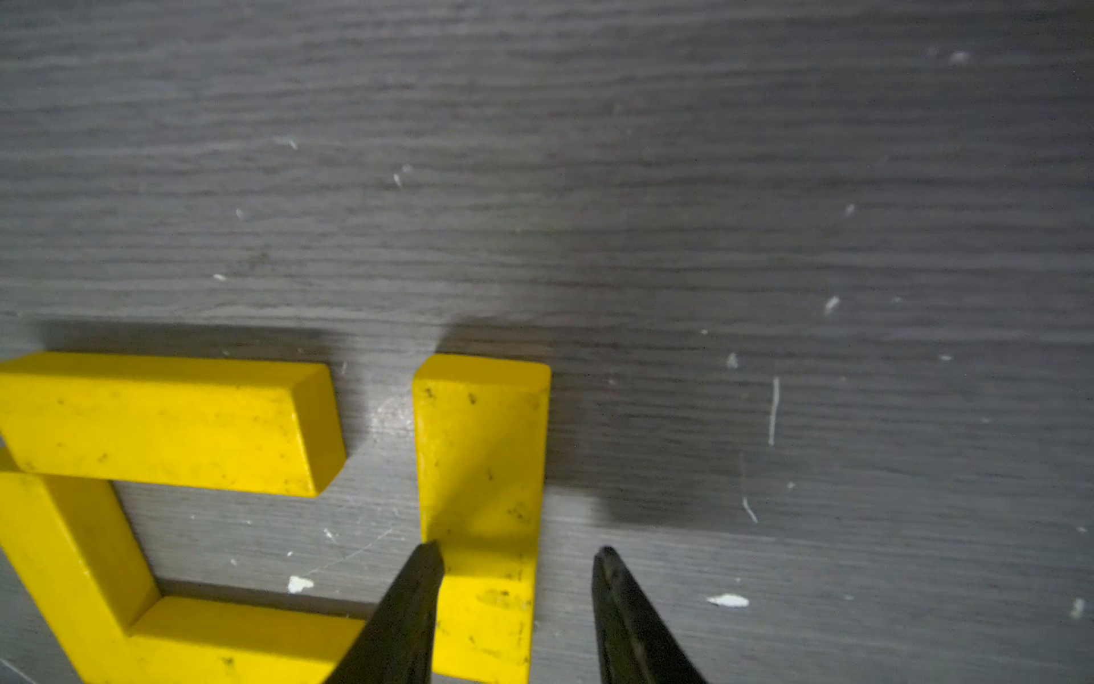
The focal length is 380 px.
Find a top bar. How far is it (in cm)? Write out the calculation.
Location: (172, 421)
Edge pixels: (169, 485), (175, 357)
Span in the image = sqrt((175 - 169)^2 + (485 - 357)^2) = 128 px
Physical span ≈ 3.2 cm
Depth = focal length * physical span / span in the image = 380 * 3.2 / 128 = 9.5 cm
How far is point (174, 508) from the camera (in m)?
0.126
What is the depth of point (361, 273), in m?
0.088
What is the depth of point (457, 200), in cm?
8.0
